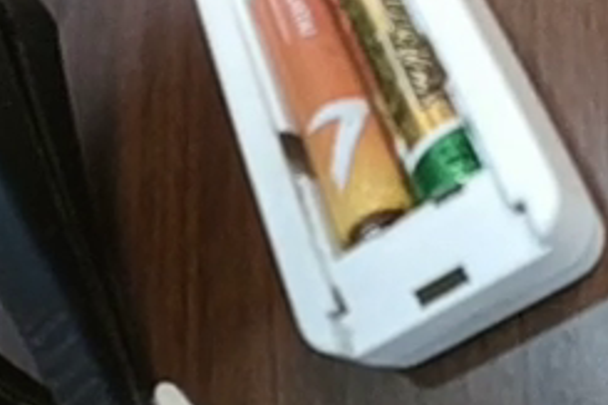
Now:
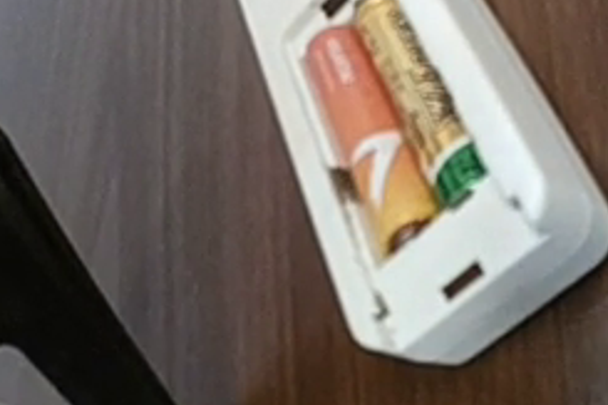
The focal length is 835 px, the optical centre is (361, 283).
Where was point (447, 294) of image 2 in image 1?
[421, 298]
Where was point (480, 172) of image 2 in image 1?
[473, 165]
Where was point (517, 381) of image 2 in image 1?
[471, 393]
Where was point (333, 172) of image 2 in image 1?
[283, 138]
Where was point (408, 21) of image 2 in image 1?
out of view
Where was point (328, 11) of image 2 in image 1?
out of view
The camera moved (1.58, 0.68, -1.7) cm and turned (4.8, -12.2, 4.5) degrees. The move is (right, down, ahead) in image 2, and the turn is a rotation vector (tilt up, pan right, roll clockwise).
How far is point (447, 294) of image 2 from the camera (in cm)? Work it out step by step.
Match in image 1: (421, 298)
Lens distortion: small
With the camera's turn undone = (421, 298) rotated by (-4.8, 12.2, -4.5) degrees = (610, 358)
Parallax in x = 610 − 447 = 163 px
Pixels from centre = 610 − 361 = 249 px
Depth = (focal length × move right − pixels from centre × move ahead) / parallax = (835 × 1.58 − 249 × (-1.7)) / 163 = (1319.3 − (-423.3)) / 163 = 1742.6 / 163 = 10.7 cm
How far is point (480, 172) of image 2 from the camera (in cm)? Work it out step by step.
Match in image 1: (473, 165)
Lens distortion: small
With the camera's turn undone = (473, 165) rotated by (-4.8, 12.2, -4.5) degrees = (653, 216)
Parallax in x = 653 − 480 = 173 px
Pixels from centre = 653 − 361 = 292 px
Depth = (focal length × move right − pixels from centre × move ahead) / parallax = (835 × 1.58 − 292 × (-1.7)) / 173 = (1319.3 − (-496.4)) / 173 = 1815.7 / 173 = 10.5 cm
